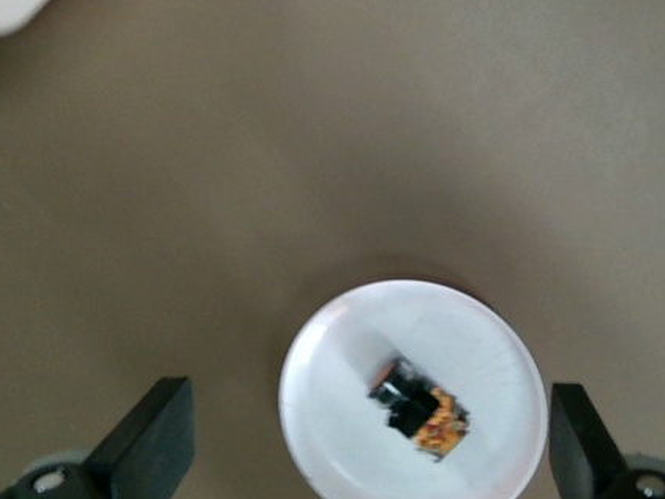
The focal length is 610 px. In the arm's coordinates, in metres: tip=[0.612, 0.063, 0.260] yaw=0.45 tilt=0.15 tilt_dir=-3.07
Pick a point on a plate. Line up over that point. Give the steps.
Plate: at (370, 472)
Where the gripper would land: (453, 237)
Gap right in the image ≈ -0.062 m
Gap up in the image ≈ -0.173 m
Image right, in the arm's axes = (cos(yaw), sin(yaw)) = (cos(0.45), sin(0.45)) = (0.900, 0.435)
Image up, in the arm's axes = (-sin(yaw), cos(yaw)) = (-0.435, 0.900)
Move = gap right × image right + gap up × image up = -0.062 × (0.900, 0.435) + (-0.173) × (-0.435, 0.900) = (0.019, -0.183) m
Goal = tip + move = (0.612, 0.063) + (0.019, -0.183) = (0.631, -0.120) m
Length of the move = √(0.019² + (-0.183)²) = 0.184 m
Lined up before moving (within 0.02 m)? 0.184 ≥ 0.02, so no
